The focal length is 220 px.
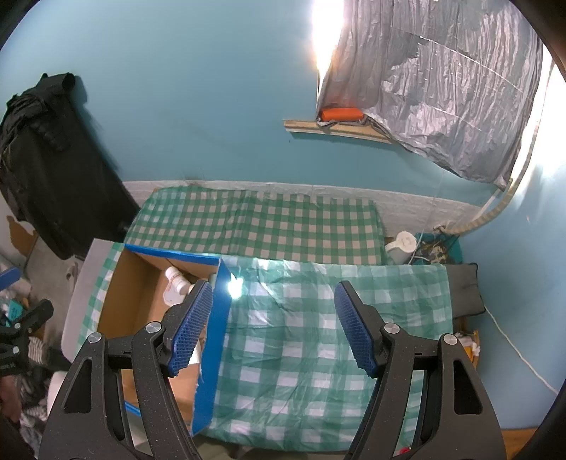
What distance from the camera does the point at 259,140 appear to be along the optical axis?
2.568 ft

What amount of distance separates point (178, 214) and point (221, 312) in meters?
0.776

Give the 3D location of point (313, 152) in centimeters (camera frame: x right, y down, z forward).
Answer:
(15.4, -29.4, 79.5)

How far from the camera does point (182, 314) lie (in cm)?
8.5

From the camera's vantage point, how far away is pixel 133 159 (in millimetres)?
925

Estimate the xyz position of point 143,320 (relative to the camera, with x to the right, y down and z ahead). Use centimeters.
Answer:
(-28.8, 20.1, 38.8)

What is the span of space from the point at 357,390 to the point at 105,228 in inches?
54.01

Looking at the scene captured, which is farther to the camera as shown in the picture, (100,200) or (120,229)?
(120,229)

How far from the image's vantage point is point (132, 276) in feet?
1.279

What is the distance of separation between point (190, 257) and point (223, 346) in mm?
179

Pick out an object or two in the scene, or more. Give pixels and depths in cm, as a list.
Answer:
- box (209,339): 28.5 cm
- white bottle (177,278): 38.9 cm
- white kettle (402,245): 93.2 cm

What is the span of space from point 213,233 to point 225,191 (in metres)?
0.219

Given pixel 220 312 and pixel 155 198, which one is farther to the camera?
pixel 155 198

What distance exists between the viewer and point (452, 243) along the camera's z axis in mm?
1033

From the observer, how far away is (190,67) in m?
0.537

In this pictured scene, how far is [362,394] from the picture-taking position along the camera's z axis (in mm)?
290

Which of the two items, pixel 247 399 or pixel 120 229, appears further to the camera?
pixel 120 229

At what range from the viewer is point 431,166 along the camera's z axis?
0.711m
